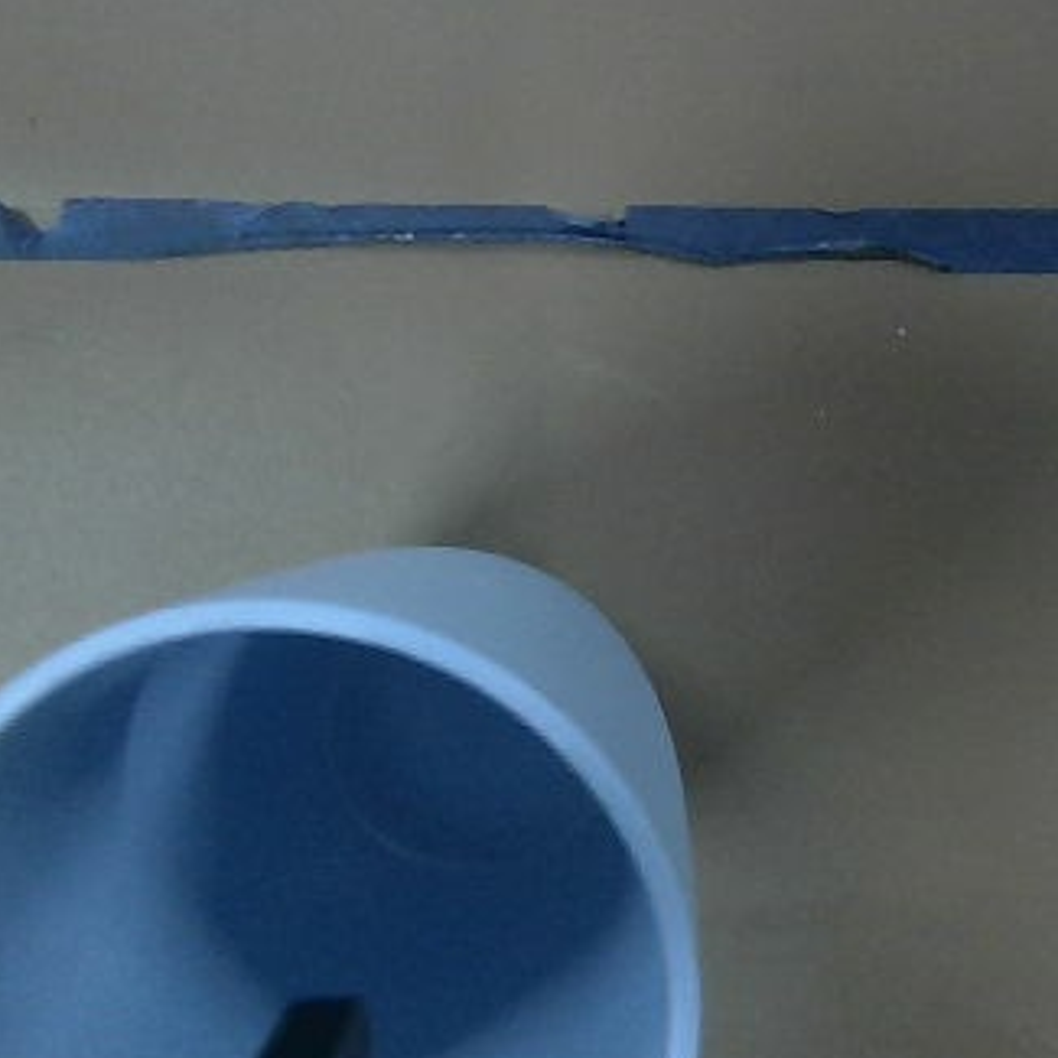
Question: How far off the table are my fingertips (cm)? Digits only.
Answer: 8.2

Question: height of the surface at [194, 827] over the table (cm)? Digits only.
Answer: 3.5

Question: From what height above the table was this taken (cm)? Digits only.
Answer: 23.5

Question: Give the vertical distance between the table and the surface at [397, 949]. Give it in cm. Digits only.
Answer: 2.0

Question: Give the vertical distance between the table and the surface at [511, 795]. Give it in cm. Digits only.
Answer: 0.0

